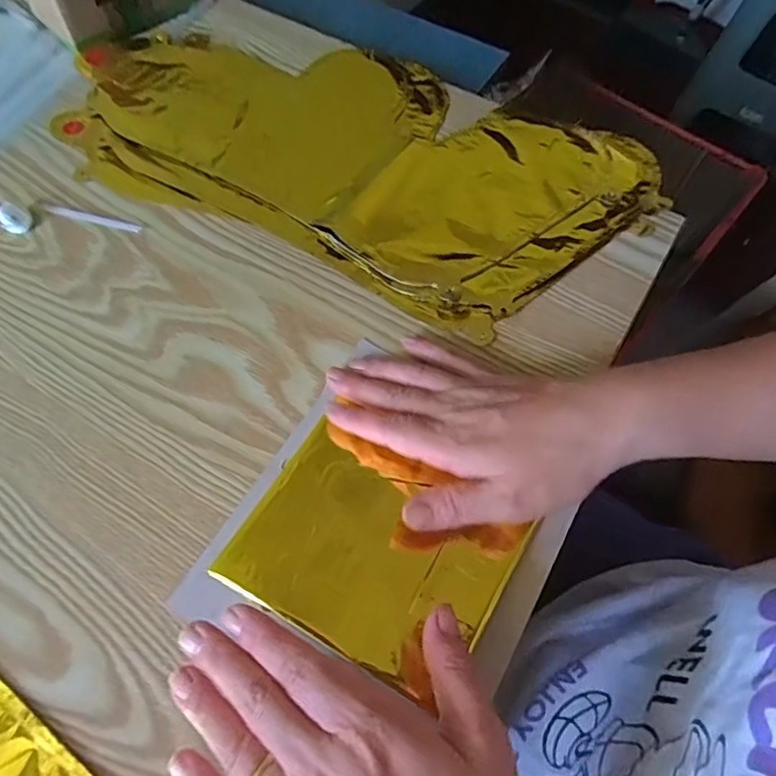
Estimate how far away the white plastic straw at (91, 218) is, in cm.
41.6
